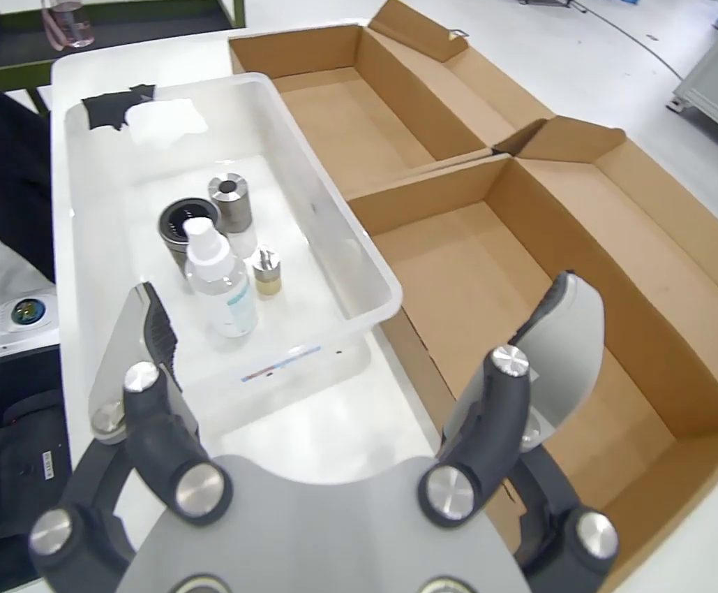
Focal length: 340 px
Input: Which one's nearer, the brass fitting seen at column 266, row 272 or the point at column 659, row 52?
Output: brass fitting seen at column 266, row 272
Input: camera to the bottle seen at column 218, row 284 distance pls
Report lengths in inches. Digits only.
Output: 8.6
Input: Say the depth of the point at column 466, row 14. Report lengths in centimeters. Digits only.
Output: 222.1
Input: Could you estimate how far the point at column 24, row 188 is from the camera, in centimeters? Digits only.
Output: 47.9
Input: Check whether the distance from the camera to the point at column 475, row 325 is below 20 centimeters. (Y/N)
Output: N.
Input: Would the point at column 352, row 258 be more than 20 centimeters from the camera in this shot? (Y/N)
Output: Y.
